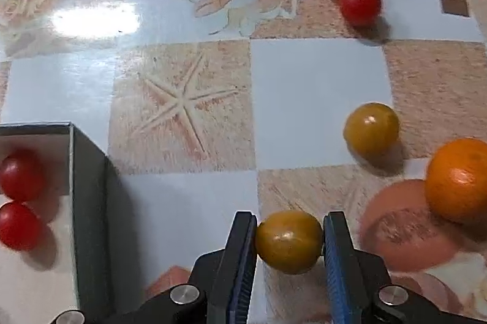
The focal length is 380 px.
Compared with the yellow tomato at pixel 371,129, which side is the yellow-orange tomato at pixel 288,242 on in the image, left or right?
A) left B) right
A
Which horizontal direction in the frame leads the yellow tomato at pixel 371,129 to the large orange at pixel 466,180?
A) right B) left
A
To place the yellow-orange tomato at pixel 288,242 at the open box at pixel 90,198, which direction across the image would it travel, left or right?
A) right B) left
B
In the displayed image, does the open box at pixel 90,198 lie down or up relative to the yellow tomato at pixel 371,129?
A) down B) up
A
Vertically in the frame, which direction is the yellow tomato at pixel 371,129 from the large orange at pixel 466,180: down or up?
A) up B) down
A
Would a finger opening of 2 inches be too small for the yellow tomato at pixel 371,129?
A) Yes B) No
B
